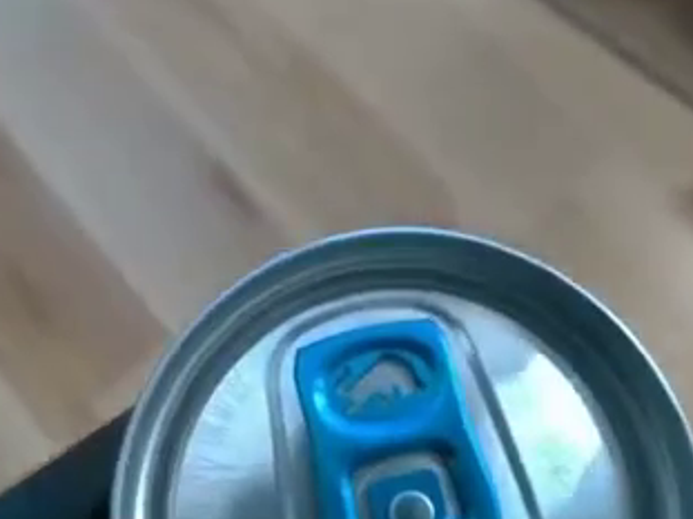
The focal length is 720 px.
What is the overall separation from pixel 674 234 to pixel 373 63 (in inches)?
4.02

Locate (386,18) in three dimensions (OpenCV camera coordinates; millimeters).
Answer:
(12, -75, 232)

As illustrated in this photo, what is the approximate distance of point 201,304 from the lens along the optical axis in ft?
0.658

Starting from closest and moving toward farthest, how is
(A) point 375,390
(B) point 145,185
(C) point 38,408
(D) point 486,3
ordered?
(A) point 375,390 < (C) point 38,408 < (B) point 145,185 < (D) point 486,3

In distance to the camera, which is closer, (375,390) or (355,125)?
(375,390)

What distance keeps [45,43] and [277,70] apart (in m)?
0.074

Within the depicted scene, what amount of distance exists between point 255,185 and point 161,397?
0.492ft

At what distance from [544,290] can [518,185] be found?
0.146 metres

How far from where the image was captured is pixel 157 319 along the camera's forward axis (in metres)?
0.201

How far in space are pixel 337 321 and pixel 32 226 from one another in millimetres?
162

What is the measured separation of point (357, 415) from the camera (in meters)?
0.070

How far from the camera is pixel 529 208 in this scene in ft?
0.706

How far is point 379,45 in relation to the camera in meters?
0.229

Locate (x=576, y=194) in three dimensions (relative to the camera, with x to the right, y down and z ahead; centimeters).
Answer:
(6.7, -1.9, 21.7)

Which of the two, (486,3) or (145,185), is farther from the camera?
(486,3)

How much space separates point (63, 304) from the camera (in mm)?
201

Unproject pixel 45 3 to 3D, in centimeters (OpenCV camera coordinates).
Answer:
(-9.7, -8.2, 23.0)

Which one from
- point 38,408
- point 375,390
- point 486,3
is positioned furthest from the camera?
point 486,3

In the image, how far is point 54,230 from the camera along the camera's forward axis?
20.7 cm

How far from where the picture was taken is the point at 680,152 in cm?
22.2

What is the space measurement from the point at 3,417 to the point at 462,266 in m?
0.162

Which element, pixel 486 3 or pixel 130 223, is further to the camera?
pixel 486 3

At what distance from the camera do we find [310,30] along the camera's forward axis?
0.230 m
